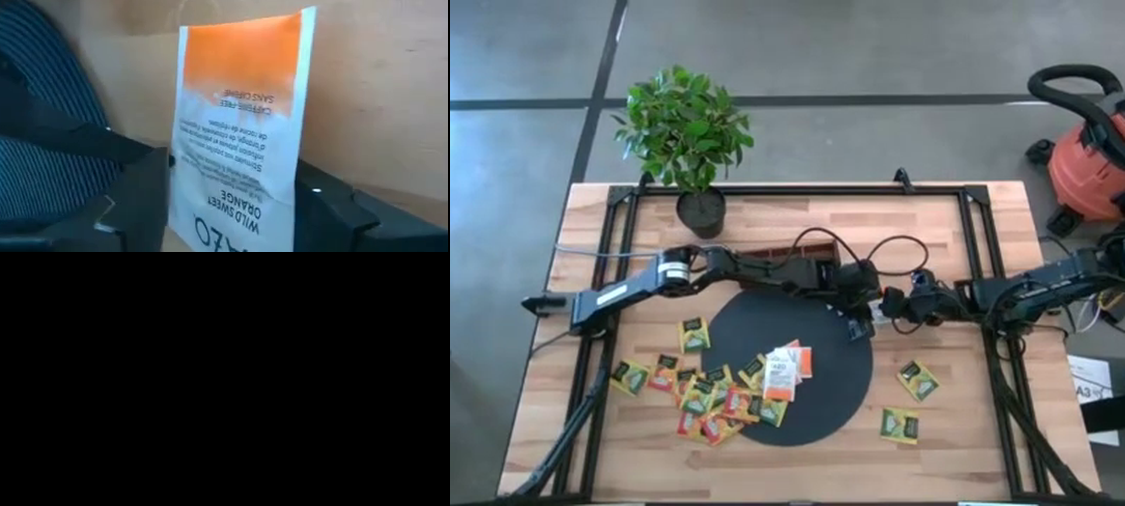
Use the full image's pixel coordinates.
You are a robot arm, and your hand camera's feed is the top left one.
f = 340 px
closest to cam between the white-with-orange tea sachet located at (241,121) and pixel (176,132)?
white-with-orange tea sachet located at (241,121)
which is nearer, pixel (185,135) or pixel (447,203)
pixel (447,203)
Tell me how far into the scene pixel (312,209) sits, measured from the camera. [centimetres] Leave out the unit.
7.8
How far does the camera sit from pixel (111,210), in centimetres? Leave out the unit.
6.4
